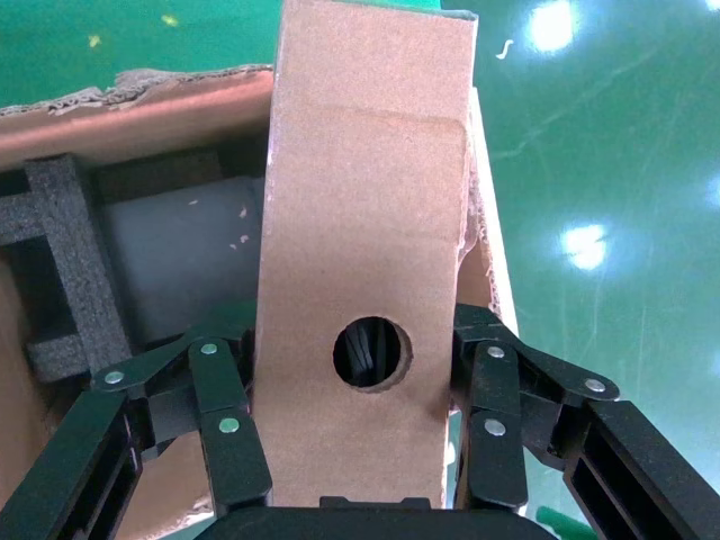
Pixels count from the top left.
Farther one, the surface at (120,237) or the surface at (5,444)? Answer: the surface at (120,237)
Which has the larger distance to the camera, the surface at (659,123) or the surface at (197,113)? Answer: the surface at (659,123)
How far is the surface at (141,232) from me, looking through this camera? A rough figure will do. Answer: roughly 0.54 m
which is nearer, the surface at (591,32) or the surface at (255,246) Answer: the surface at (255,246)
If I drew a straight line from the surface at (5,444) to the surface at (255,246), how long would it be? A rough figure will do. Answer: roughly 0.32 m
